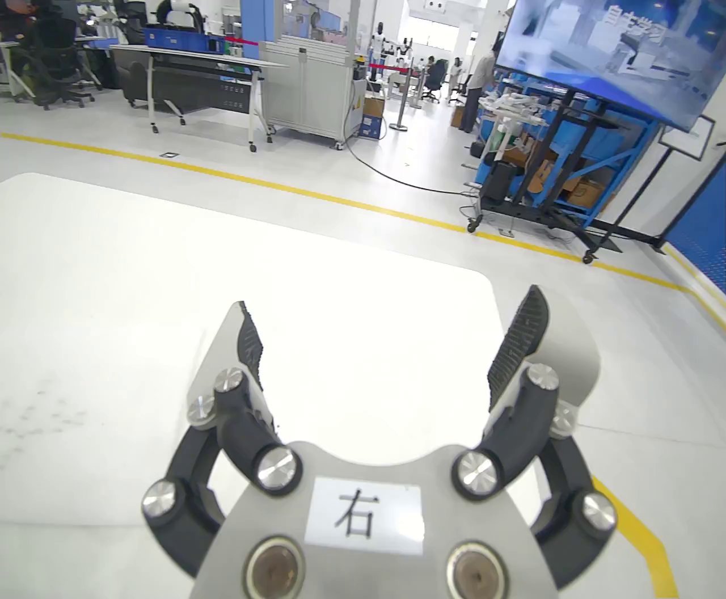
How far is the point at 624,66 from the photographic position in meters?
1.492

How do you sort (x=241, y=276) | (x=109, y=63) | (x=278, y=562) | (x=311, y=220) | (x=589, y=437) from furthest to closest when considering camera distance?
1. (x=109, y=63)
2. (x=311, y=220)
3. (x=589, y=437)
4. (x=241, y=276)
5. (x=278, y=562)

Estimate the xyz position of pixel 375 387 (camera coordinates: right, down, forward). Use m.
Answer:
(0.014, 0.115, 0.307)

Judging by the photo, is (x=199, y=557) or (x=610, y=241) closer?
(x=199, y=557)

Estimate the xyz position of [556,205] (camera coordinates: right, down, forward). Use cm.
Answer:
(176.5, -72.7, 241.8)

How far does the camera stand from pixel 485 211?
238.1 cm

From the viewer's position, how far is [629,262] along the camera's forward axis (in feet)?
6.552

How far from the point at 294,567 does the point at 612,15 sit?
8.412 ft

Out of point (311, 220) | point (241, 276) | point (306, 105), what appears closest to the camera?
point (241, 276)

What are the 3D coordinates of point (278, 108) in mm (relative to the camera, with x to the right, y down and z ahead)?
(-920, -1941, 2906)

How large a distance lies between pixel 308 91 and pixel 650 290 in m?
3.448

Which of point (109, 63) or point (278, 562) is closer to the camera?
point (278, 562)

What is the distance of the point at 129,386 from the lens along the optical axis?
0.855 ft

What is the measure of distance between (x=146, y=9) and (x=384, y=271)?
14.984ft

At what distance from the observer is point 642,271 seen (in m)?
1.930

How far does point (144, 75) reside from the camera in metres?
2.771

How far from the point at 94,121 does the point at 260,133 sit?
5.977 feet

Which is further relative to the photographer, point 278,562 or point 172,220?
point 172,220

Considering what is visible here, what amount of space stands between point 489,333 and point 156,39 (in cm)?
350.7

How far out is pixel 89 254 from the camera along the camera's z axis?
1.252 feet

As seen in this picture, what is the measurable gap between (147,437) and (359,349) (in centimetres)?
22.7

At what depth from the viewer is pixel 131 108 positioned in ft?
10.307

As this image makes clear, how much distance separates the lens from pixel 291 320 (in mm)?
351
